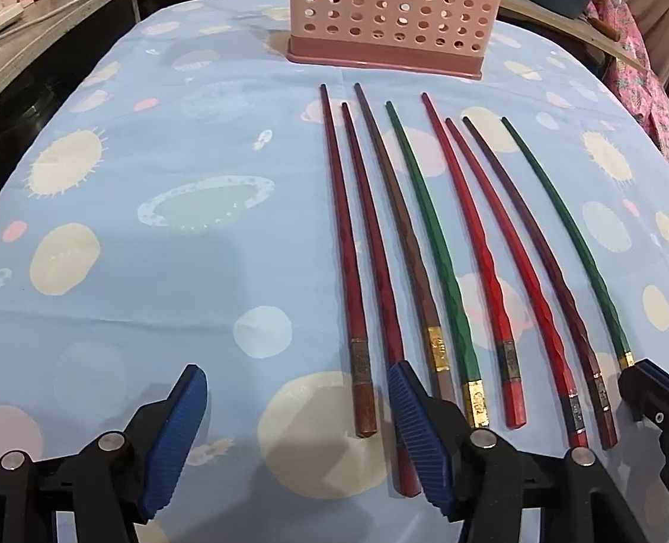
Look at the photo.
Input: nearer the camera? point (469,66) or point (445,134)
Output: point (445,134)
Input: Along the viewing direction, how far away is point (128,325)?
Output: around 14 cm
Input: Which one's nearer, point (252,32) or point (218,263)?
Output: point (218,263)
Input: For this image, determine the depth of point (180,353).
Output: around 14 cm
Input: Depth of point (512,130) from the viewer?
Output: around 25 cm
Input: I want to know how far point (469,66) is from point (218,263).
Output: around 29 cm
